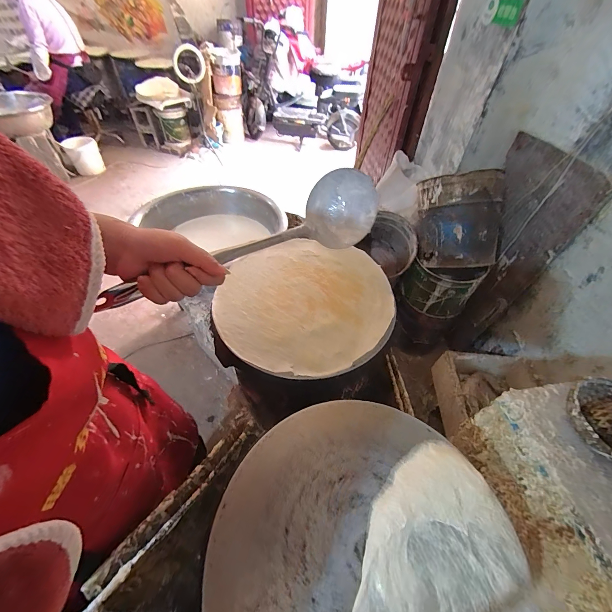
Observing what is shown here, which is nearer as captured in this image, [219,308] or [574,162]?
[219,308]

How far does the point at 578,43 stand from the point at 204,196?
127.9 cm

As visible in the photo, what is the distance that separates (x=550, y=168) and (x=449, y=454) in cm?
109.6

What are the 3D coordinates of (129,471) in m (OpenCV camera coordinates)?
(-0.250, 0.234, 0.416)

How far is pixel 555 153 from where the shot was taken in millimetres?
1008

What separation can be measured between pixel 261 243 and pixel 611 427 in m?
0.585

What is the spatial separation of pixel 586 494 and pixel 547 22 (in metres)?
1.211

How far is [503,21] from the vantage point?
955 mm

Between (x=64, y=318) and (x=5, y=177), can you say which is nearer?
(x=5, y=177)

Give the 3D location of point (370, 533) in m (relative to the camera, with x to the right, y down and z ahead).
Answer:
(0.078, 0.278, 0.358)

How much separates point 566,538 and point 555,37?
1.321 m

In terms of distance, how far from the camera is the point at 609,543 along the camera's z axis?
0.383m

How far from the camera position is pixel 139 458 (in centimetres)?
44.0

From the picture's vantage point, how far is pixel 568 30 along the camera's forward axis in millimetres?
907

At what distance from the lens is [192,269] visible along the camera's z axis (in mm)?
314

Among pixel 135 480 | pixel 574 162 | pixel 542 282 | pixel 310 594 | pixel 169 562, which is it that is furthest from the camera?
pixel 542 282

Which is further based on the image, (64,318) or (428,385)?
(428,385)

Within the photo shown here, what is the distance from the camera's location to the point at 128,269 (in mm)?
309

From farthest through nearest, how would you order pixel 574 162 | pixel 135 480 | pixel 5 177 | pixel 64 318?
pixel 574 162 → pixel 135 480 → pixel 64 318 → pixel 5 177

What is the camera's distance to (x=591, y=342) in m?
0.998

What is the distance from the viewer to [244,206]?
46.14 inches

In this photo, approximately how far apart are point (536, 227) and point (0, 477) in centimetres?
146.5

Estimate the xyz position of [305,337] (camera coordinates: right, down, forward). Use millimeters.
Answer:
(0, 61, 567)
